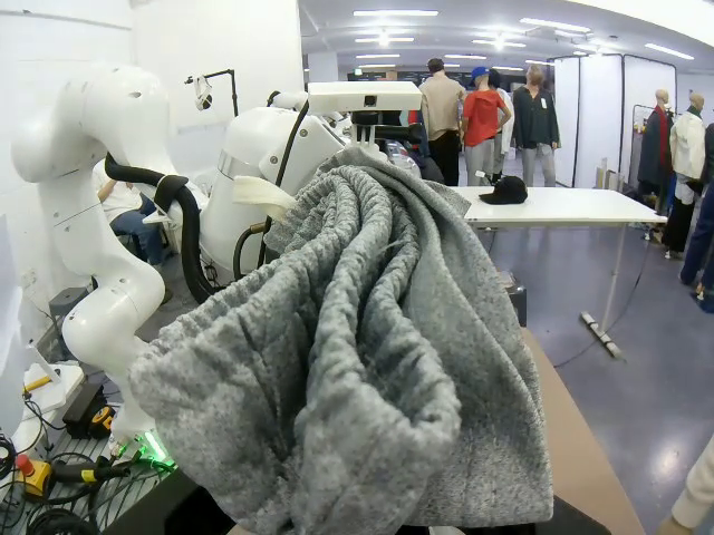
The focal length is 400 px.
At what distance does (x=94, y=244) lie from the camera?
0.601 m

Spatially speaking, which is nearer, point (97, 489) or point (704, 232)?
point (97, 489)

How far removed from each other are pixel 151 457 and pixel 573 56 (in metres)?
6.667

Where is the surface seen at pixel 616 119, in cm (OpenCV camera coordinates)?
(340.3, -210.1, 424.9)

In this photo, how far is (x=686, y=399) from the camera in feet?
5.152

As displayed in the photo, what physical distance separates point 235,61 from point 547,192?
3.085 metres

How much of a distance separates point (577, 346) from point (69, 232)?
2446 millimetres

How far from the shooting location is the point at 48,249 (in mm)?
2410

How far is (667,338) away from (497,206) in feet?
5.105

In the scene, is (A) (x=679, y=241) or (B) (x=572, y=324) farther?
(A) (x=679, y=241)

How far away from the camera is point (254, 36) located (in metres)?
3.343

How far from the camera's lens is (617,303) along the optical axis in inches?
98.74

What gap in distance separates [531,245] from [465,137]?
1.226 metres

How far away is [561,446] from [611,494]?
12.5 cm

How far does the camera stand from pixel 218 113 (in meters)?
2.504

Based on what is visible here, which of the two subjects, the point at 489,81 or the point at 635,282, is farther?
the point at 489,81

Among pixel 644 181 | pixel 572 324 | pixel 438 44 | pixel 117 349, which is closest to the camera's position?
pixel 117 349

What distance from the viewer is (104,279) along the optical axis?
2.105ft

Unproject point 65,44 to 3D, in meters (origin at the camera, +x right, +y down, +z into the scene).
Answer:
(-2.393, -1.938, 2.274)

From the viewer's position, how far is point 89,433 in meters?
0.771

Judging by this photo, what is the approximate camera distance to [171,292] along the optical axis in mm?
3087

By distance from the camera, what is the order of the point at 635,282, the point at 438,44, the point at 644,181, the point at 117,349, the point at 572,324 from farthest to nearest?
the point at 438,44 → the point at 644,181 → the point at 635,282 → the point at 572,324 → the point at 117,349

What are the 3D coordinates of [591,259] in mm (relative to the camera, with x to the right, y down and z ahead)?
(2121, -188, 3232)
